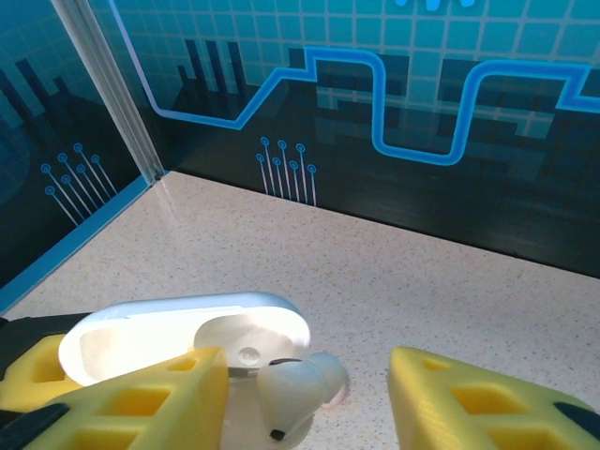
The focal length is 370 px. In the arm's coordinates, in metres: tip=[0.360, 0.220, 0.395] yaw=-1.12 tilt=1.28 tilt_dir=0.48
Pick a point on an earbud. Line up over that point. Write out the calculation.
Earbud: at (295, 382)
Spot straight below the gripper: (307, 367)
Offset right in the picture ~ -0.003 m
Offset up in the picture ~ -0.004 m
Picture right, in the arm's axes = (cos(yaw), sin(yaw)) = (cos(-1.12), sin(-1.12)) = (0.436, -0.900)
Picture up, in the arm's axes = (-sin(yaw), cos(yaw)) = (0.900, 0.436)
Move = offset right * picture right + offset up * picture up = -0.003 * (0.436, -0.900) + (-0.004) * (0.900, 0.436) = (-0.005, 0.001) m
Goal = tip + move = (0.360, 0.220) + (-0.005, 0.001) = (0.355, 0.221) m
Length of the move = sqrt((-0.005)**2 + 0.001**2) = 0.005 m
Already lined up (within 0.02 m)? 0.005 < 0.02, so yes
